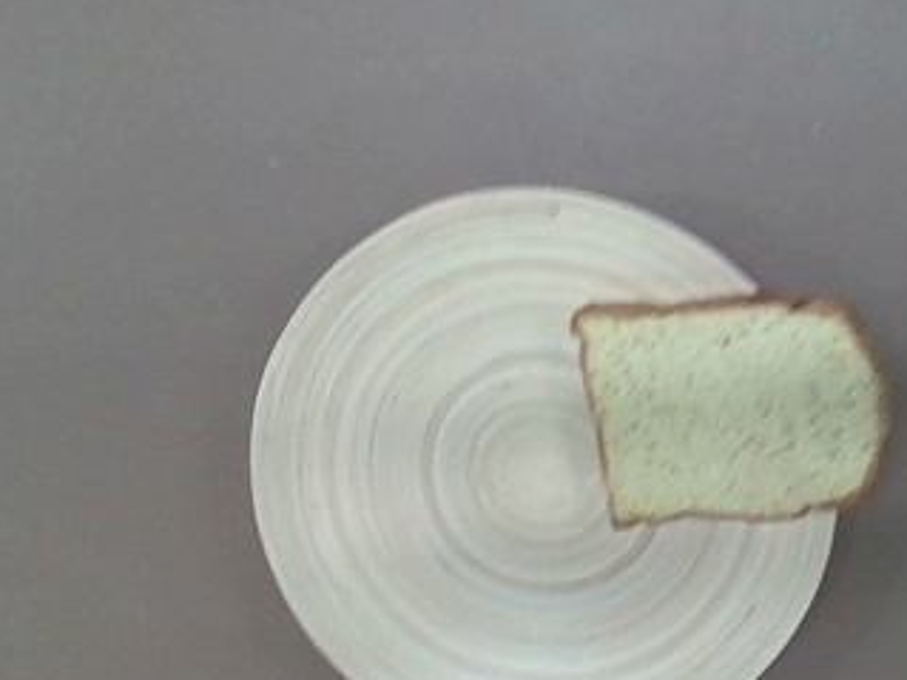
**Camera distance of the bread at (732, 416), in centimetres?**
Around 52.3 cm.

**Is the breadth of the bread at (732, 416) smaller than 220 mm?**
Yes.

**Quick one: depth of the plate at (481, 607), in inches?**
Around 23.5 in.

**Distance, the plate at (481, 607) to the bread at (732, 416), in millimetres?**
Around 178 mm.

